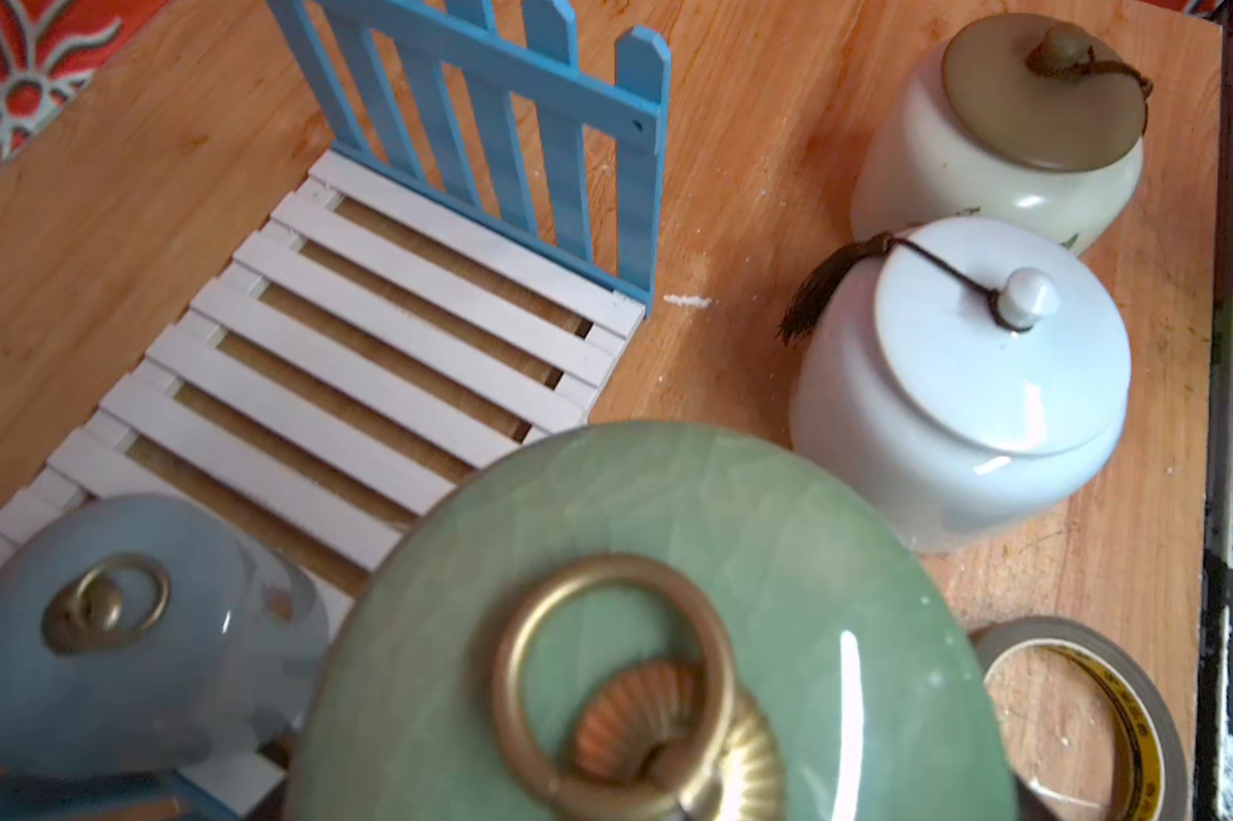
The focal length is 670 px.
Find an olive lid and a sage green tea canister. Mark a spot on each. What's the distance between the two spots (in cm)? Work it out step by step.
Olive lid: at (1018, 124), depth ≈ 31.5 cm
Sage green tea canister: at (642, 725), depth ≈ 6.6 cm
Gap in the image plane ≈ 22.8 cm
Depth gap = 31.5 - 6.6 = 24.9 cm
Distance = √(gap in the image plane² + depth gap²) = √(22.8² + 24.9²) = 33.8 cm
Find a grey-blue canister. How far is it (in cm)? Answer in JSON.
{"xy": [131, 645], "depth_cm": 20.1}
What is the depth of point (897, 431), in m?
0.26
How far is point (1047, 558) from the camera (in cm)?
34.1
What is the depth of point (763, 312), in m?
0.39
